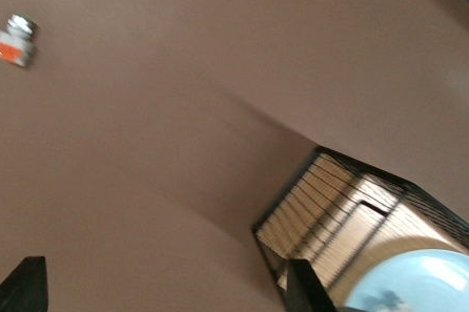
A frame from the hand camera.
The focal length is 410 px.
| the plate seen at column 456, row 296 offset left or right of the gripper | 283 mm to the right |
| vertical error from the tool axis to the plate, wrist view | 135 mm down |
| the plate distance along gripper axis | 243 mm |
